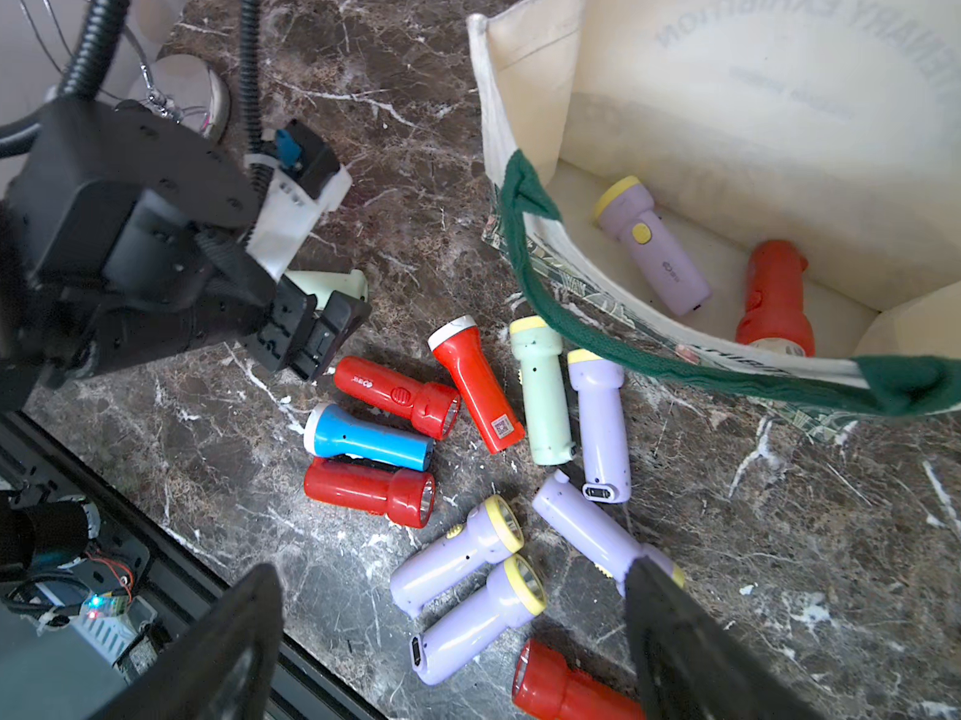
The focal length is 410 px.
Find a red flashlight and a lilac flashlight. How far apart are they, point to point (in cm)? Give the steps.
Red flashlight: pixel (554, 693), depth ≈ 31.4 cm
Lilac flashlight: pixel (509, 601), depth ≈ 33.0 cm
Difference in the image plane ≈ 6.5 cm
Depth difference = 33.0 - 31.4 = 1.6 cm
Total distance = √(difference in the image plane² + depth difference²) = √(6.5² + 1.6²) = 6.7 cm
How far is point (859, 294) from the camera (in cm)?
33.8
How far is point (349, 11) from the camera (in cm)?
50.0
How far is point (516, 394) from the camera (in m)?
0.393
